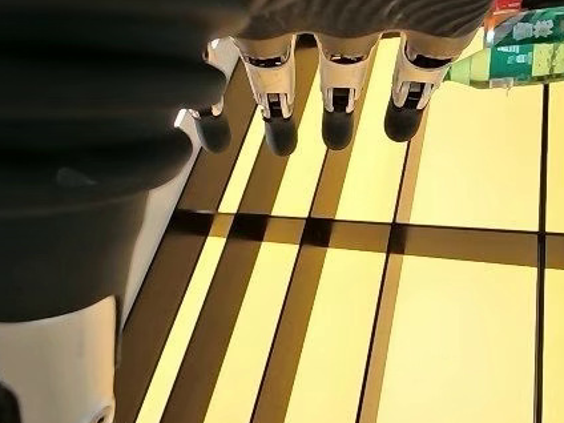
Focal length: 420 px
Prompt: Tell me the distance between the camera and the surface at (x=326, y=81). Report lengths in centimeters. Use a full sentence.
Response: From the lens, the surface at (x=326, y=81) is about 15.7 centimeters away.

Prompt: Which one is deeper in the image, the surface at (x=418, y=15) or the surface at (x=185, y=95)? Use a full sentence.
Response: Between the surface at (x=185, y=95) and the surface at (x=418, y=15), the more distant from the lens is the surface at (x=418, y=15).

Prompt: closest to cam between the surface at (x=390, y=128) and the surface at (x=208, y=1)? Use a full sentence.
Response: Comparing how far the surface at (x=390, y=128) and the surface at (x=208, y=1) are from the camera, the nearer is the surface at (x=208, y=1).

